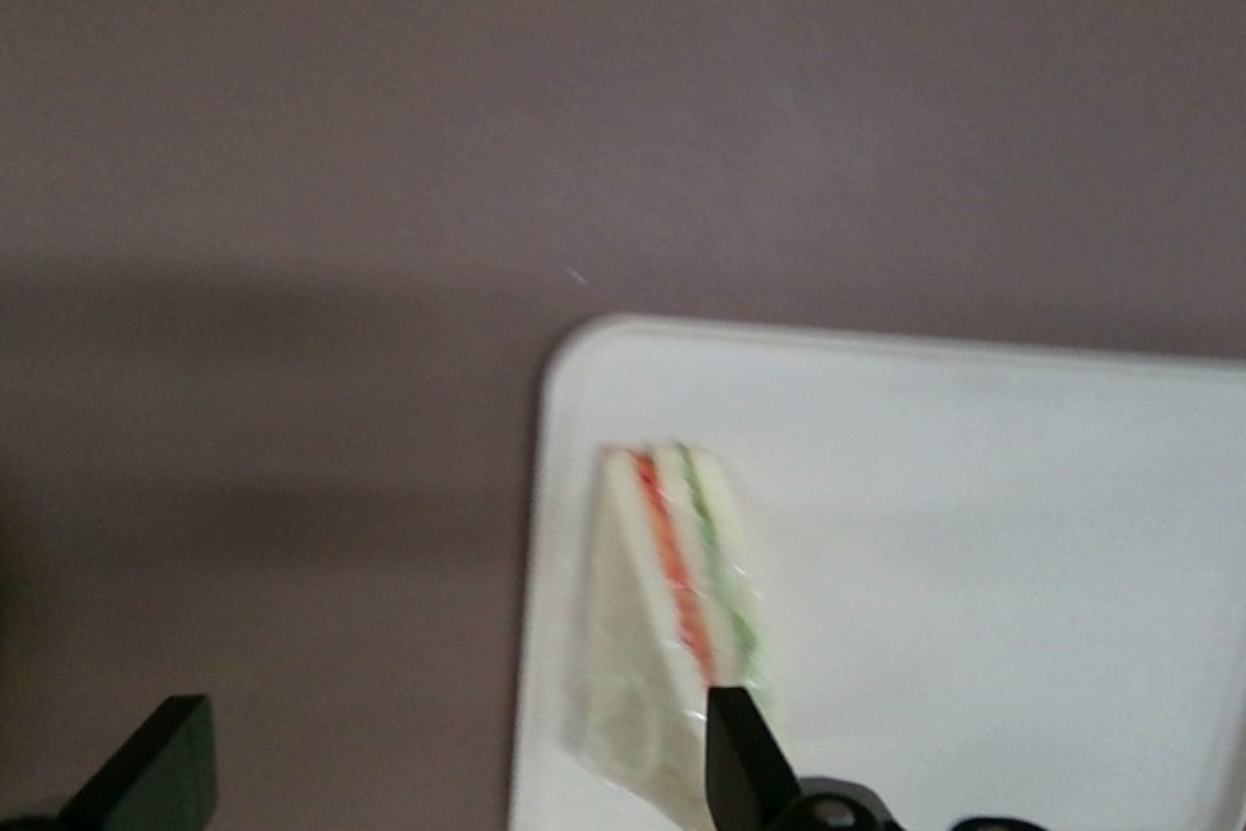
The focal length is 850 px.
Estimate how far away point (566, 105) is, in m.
0.328
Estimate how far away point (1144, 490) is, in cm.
39.6
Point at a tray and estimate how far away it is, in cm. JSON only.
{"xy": [1014, 531], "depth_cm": 39.1}
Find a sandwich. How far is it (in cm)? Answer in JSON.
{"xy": [662, 608], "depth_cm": 36.6}
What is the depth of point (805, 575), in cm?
38.2
